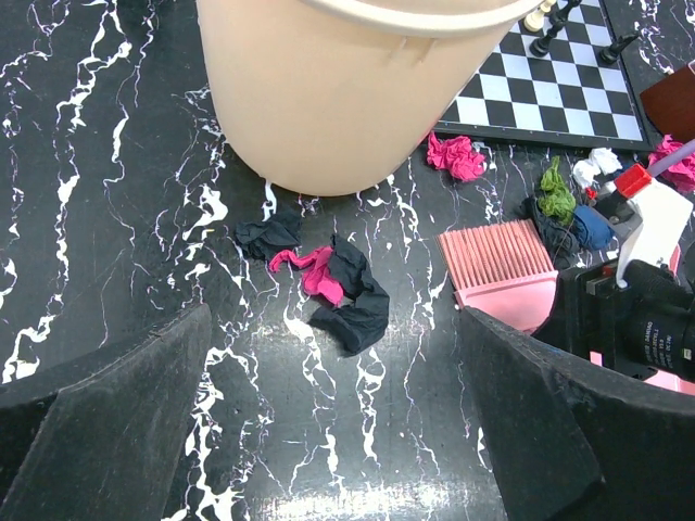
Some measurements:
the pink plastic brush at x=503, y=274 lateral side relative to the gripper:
right
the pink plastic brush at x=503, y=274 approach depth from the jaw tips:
18.9 cm
